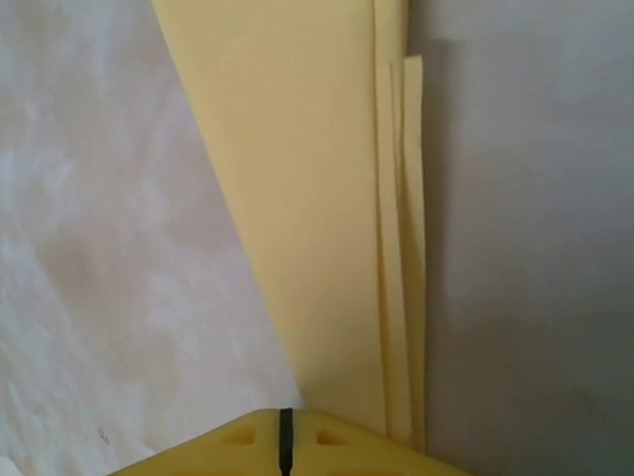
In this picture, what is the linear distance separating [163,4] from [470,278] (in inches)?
3.01

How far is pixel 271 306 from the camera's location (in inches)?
3.71

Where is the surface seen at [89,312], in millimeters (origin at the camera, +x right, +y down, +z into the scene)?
(-58, 19, 132)

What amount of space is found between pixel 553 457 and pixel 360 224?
4.1 centimetres

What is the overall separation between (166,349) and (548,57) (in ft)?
0.302

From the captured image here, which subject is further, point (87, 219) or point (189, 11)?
point (87, 219)

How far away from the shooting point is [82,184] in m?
0.127

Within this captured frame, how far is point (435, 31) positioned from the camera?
0.240ft

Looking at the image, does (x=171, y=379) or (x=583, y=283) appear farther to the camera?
(x=171, y=379)

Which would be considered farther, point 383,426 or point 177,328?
point 177,328

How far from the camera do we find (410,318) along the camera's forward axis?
0.259 ft

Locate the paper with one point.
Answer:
(286, 151)

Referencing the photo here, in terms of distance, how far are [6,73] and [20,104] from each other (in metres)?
0.012

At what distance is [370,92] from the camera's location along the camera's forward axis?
77mm

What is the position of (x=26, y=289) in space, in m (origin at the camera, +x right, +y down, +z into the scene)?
(-0.085, 0.015, 0.151)

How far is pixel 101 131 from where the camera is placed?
120 mm

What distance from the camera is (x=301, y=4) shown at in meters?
0.082

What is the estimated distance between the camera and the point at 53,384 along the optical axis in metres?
0.148
